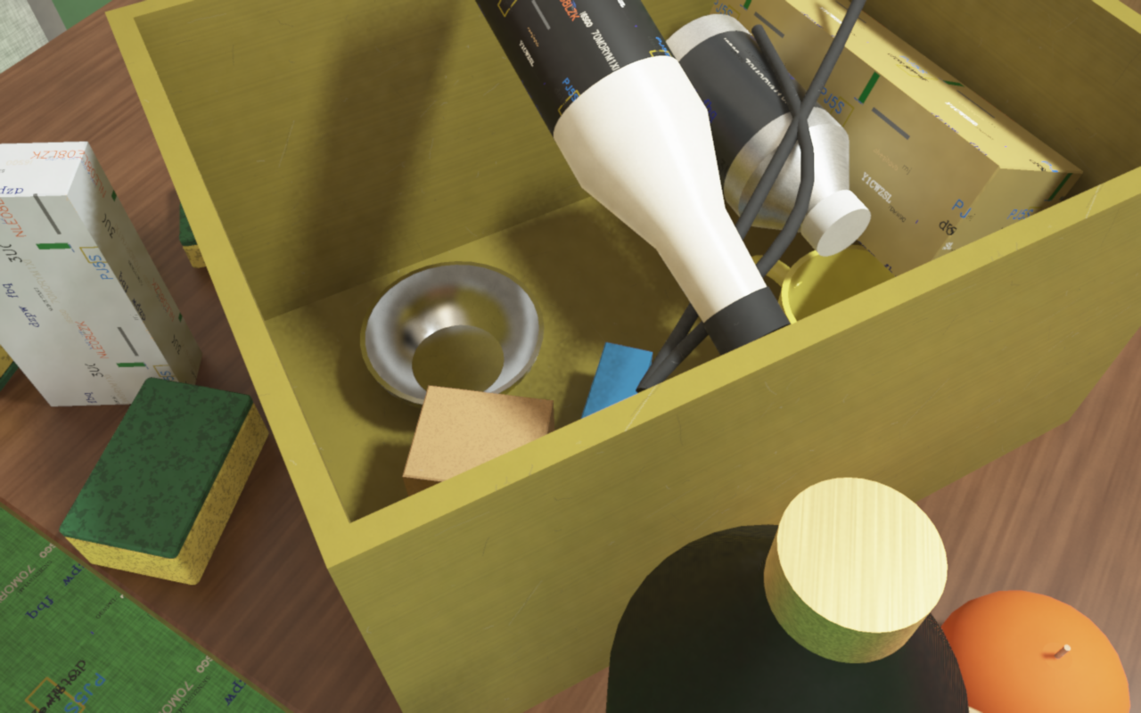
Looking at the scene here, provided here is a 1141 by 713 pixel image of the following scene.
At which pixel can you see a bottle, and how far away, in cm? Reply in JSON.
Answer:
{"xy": [760, 129], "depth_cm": 44.9}

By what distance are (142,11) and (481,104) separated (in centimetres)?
19.0

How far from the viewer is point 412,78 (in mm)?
519

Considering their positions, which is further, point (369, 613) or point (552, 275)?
point (552, 275)

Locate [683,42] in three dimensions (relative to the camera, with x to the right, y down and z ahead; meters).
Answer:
(0.057, -0.159, 0.483)

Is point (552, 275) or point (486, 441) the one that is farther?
point (552, 275)

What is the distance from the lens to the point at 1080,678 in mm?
392

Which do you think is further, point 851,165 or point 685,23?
point 685,23

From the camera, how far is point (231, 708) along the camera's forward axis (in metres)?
1.369

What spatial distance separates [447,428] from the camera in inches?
18.68

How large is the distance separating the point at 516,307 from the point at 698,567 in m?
0.364

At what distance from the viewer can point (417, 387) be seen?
561mm

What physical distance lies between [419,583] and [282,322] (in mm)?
337

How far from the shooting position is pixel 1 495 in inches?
20.92

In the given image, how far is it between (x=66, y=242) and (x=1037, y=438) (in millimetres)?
525

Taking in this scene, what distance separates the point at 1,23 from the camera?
1618mm

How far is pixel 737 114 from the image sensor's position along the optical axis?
457 millimetres

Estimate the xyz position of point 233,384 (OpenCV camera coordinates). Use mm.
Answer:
(-203, 17, 574)
